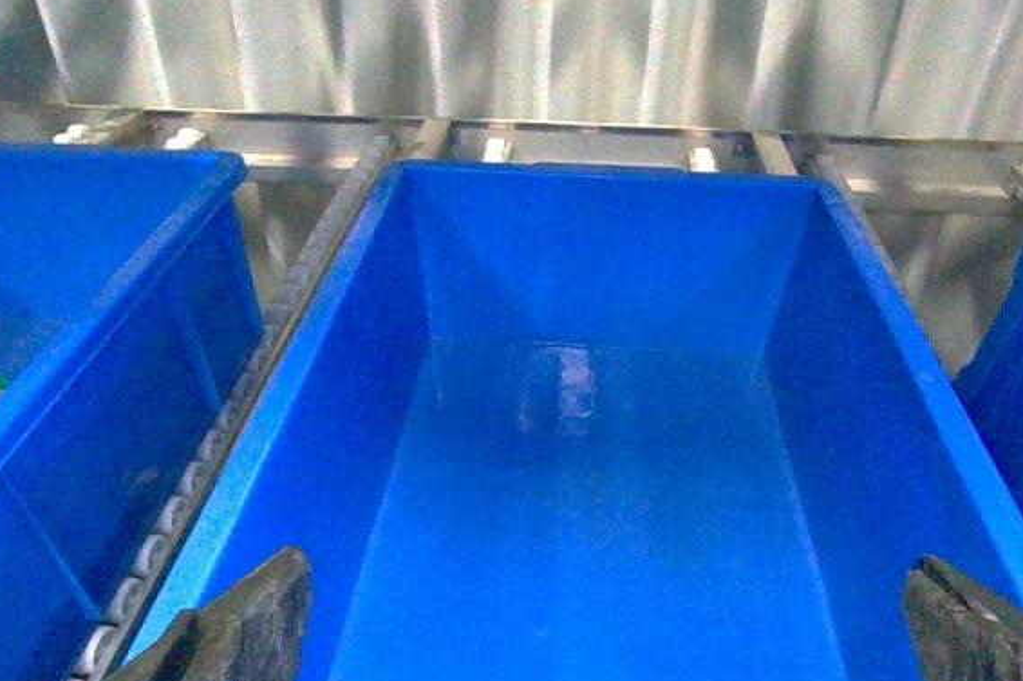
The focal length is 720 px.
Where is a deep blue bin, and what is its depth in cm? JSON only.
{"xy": [611, 448], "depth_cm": 59.2}
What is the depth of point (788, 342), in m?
0.62
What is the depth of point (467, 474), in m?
0.57
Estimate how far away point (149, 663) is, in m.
0.07
